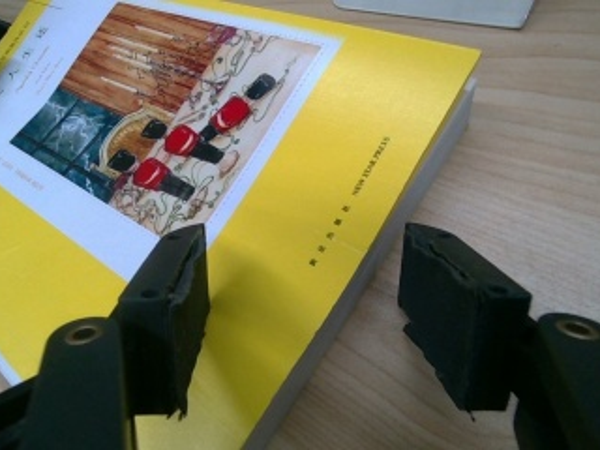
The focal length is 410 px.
camera distance the book @ (269, 188) minus the surface at (177, 370)	0.052 m.
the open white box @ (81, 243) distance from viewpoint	Can't see any open white box.
